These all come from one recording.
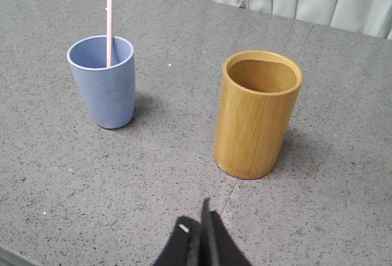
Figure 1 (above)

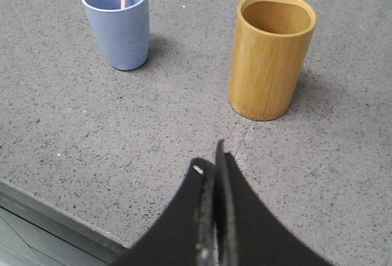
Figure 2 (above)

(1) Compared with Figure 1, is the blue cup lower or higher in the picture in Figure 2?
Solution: Higher
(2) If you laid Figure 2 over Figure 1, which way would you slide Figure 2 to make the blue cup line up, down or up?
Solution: Down
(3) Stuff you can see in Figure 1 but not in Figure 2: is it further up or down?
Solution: Up
